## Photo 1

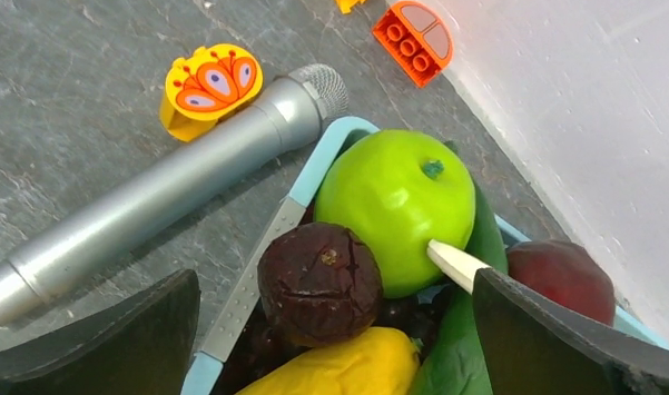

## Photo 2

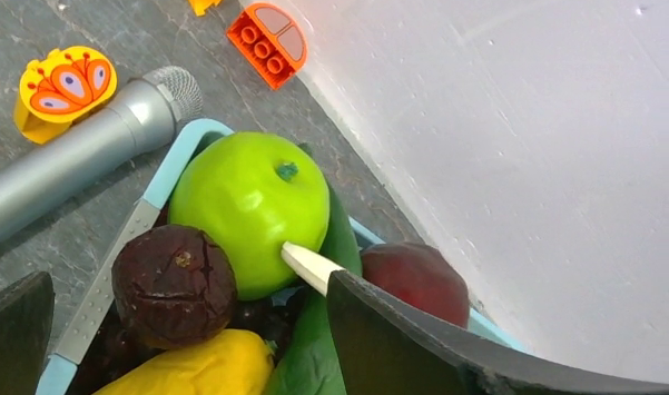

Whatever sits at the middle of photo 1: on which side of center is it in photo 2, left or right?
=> left
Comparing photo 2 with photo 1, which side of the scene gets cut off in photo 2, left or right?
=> left
